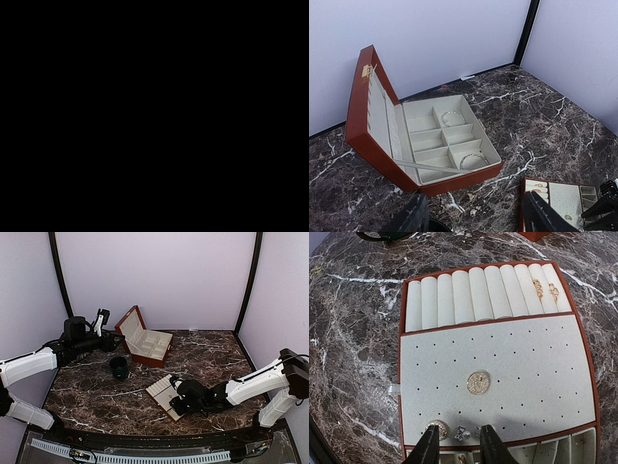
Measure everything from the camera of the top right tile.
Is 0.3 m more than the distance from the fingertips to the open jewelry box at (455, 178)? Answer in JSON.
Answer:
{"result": true}
